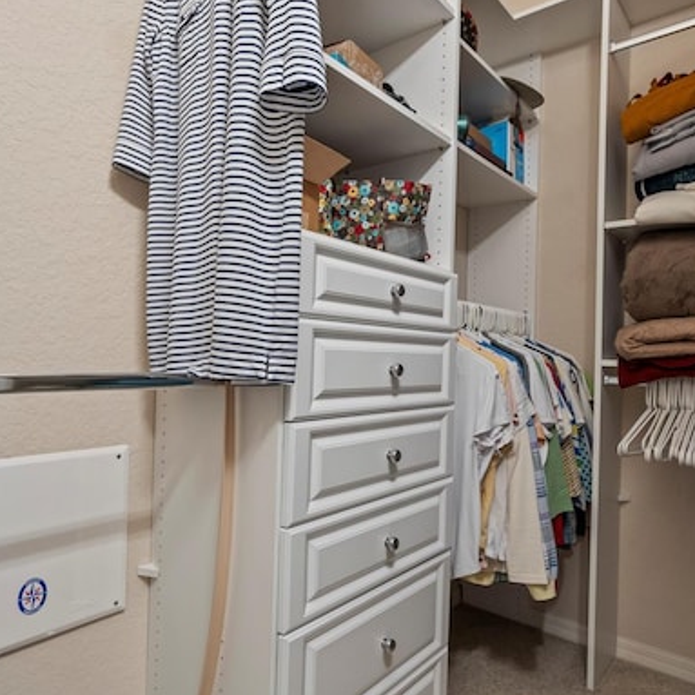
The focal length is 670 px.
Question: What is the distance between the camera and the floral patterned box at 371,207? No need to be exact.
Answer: 59 in

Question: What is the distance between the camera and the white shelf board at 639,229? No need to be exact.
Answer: 75 in

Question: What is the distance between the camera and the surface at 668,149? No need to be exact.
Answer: 70 in

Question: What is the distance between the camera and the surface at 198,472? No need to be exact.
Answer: 54 in

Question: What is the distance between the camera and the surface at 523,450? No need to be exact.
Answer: 66 in

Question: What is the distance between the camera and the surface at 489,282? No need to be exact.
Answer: 95 in

